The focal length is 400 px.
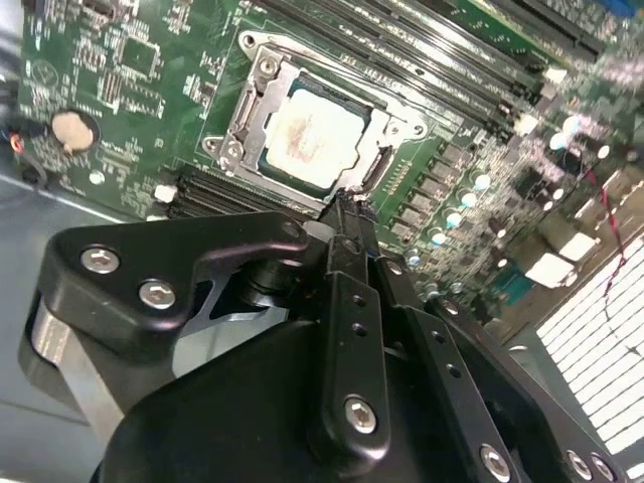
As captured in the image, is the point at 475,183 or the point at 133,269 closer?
the point at 133,269

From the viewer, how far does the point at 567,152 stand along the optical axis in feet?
0.690

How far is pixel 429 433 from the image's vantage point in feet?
0.239

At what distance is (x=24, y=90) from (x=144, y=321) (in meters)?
0.200

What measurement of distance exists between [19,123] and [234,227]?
171 mm

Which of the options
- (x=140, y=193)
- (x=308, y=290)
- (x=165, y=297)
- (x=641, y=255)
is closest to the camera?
(x=165, y=297)

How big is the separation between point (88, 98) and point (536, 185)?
0.239m

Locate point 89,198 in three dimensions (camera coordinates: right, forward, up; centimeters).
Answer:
(-13.4, 23.0, 2.4)

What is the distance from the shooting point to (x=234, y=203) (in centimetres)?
22.8

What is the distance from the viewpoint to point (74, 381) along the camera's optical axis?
0.068 m

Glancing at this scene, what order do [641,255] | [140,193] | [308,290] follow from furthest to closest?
[140,193] → [641,255] → [308,290]

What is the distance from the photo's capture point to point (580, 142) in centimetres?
21.0

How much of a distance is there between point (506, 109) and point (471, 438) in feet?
0.571

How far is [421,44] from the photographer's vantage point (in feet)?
0.604

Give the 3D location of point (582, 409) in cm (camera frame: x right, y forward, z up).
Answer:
(12.8, 19.2, -8.3)

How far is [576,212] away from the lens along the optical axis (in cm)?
21.7

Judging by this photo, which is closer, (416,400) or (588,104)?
(416,400)

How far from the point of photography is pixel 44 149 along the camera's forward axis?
0.702ft

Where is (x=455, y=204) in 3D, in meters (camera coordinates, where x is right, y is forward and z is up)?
(0.078, 0.231, 0.020)

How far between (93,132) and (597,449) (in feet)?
0.772

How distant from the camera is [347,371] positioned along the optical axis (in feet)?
0.226

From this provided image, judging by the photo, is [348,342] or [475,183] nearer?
[348,342]

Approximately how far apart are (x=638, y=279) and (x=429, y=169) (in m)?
0.114
